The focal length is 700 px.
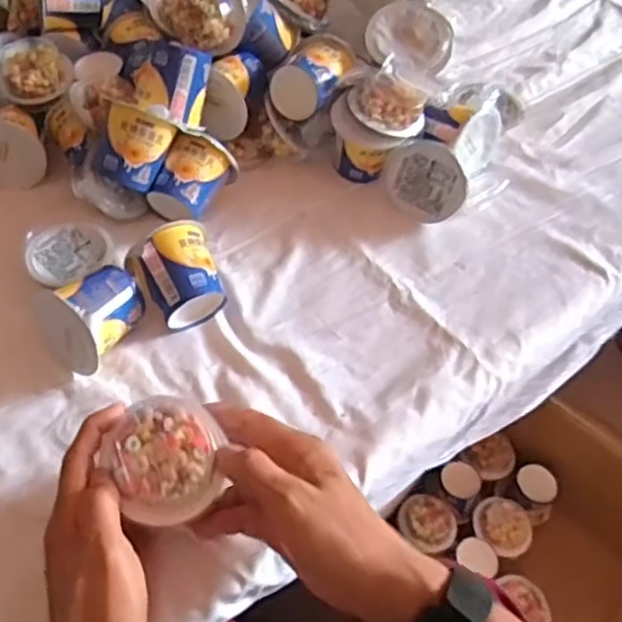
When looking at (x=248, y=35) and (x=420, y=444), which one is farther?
(x=248, y=35)

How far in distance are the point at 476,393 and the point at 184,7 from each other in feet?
1.31

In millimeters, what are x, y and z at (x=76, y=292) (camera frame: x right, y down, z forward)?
(-163, -12, 466)

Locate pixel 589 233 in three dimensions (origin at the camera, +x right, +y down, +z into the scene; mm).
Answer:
(232, -67, 614)

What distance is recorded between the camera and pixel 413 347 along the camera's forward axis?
0.53 metres

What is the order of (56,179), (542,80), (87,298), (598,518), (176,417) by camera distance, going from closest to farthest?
1. (176,417)
2. (87,298)
3. (56,179)
4. (542,80)
5. (598,518)

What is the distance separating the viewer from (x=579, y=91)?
73.6cm

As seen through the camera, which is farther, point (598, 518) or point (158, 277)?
point (598, 518)

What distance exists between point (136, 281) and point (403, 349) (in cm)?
20.7

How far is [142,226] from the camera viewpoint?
571mm

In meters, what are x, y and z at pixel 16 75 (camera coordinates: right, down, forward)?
(-0.259, -0.208, 0.577)

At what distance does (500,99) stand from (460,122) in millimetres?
106

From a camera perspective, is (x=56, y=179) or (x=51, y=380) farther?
(x=56, y=179)

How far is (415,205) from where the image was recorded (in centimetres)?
61.2

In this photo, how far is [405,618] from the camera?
354 mm

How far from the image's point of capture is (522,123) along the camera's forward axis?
690mm

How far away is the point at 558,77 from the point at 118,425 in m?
0.60

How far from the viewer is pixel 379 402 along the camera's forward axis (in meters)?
0.50

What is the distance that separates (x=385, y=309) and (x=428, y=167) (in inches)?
5.24

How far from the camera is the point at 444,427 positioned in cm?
50.7

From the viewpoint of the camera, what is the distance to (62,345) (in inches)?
19.18

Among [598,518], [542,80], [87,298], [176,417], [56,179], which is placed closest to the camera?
[176,417]

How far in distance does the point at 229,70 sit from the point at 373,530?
0.41 metres
